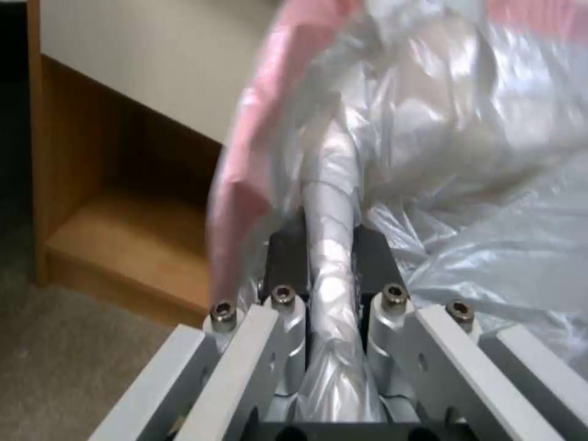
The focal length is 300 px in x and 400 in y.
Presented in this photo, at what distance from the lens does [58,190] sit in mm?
417

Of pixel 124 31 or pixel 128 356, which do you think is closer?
pixel 124 31

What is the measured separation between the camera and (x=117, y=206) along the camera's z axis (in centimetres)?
52.1

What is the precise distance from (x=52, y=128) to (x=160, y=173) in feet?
0.848

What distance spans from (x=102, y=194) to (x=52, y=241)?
0.110 meters

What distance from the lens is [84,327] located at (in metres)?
0.436

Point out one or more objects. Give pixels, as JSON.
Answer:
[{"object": "garbage bag", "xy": [331, 245]}]

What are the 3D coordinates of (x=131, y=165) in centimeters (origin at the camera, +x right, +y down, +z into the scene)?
(-33.4, -8.5, 60.8)

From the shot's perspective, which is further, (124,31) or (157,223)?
(157,223)

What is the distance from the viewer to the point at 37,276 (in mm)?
440

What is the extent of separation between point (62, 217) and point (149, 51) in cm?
26.7

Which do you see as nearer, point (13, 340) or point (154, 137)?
point (13, 340)

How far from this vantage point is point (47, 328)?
0.417 meters

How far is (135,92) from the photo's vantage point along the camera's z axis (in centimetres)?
33.5

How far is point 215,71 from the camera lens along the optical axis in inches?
12.76

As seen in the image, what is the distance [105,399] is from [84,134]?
283 millimetres

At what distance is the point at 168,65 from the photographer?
32.2cm

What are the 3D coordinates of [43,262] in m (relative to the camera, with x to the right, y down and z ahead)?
(-0.369, 0.046, 0.431)
